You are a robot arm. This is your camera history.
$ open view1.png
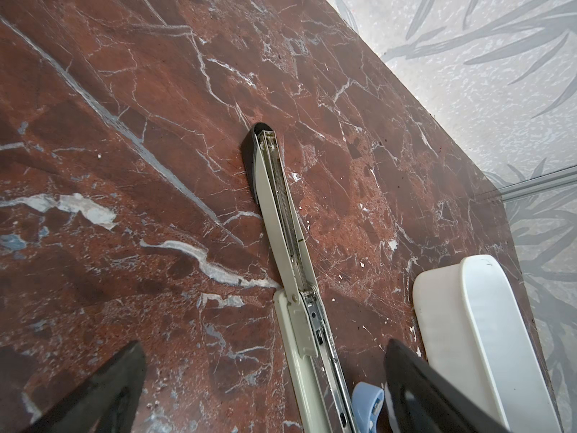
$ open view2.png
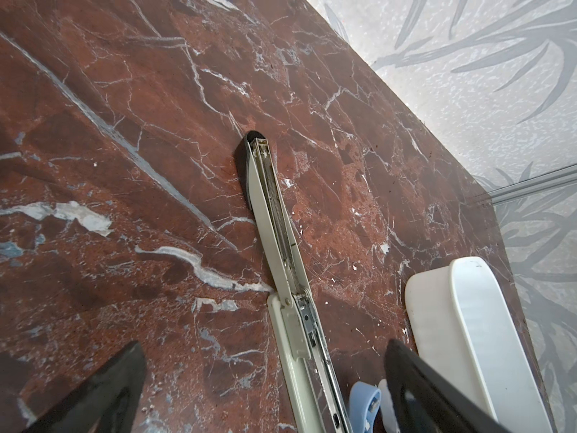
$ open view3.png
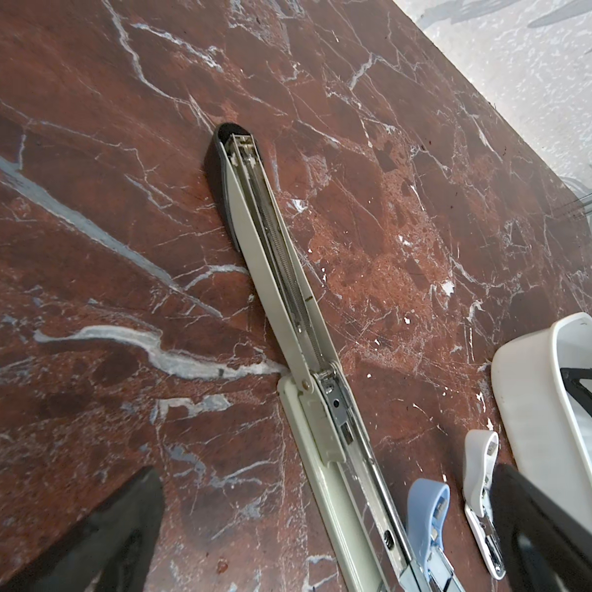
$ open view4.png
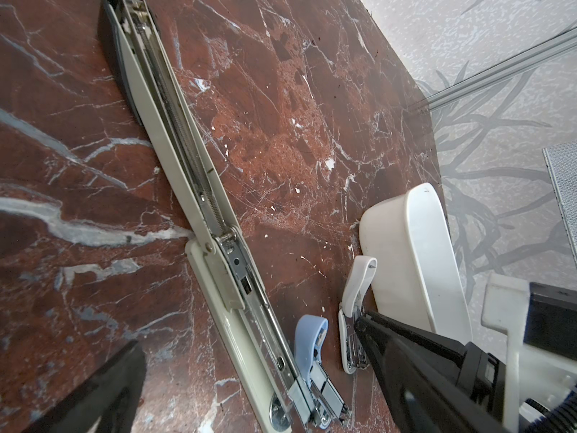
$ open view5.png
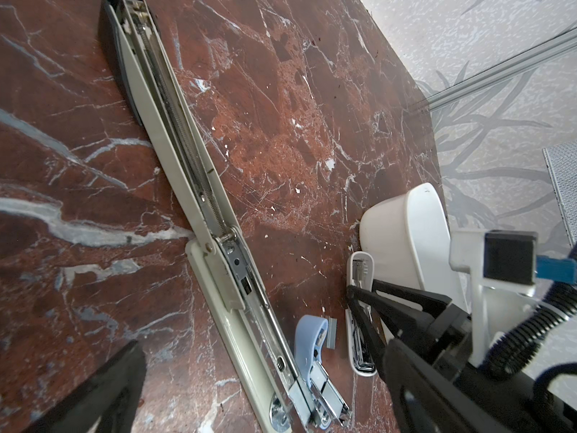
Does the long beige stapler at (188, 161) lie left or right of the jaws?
left
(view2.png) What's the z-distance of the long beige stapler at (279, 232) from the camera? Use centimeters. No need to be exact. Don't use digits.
twenty-one centimetres
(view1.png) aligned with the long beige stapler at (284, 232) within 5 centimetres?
yes
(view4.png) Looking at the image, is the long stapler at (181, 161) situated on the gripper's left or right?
left
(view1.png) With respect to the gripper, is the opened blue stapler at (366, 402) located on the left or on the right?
right
